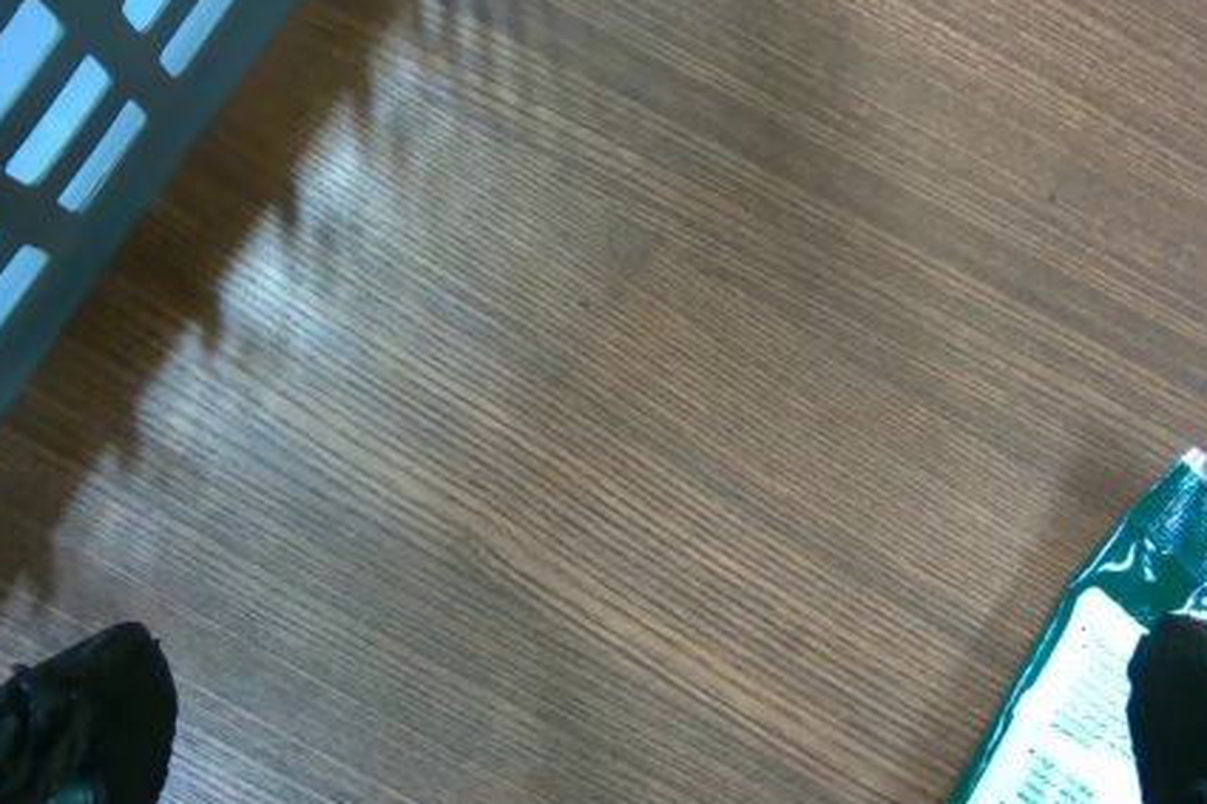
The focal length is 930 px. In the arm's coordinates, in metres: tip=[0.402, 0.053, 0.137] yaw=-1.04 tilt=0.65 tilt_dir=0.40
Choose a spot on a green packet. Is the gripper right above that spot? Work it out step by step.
Green packet: at (1191, 561)
Going straight down, the gripper lands at: (592, 582)
Error right in the picture: about 0.162 m
Error up in the picture: about 0.007 m
Picture right, in the arm's axes = (cos(yaw), sin(yaw)) = (cos(-1.04), sin(-1.04)) = (0.506, -0.862)
Picture up, in the arm's axes = (-sin(yaw), cos(yaw)) = (0.862, 0.506)
Move = error right * picture right + error up * picture up = 0.162 * (0.506, -0.862) + 0.007 * (0.862, 0.506) = (0.088, -0.136) m
Goal = tip + move = (0.402, 0.053) + (0.088, -0.136) = (0.490, -0.083) m
Length of the move = sqrt(0.088^2 + (-0.136)^2) = 0.162 m
Lined up (within 0.02 m)? 0.162 >= 0.02, so no
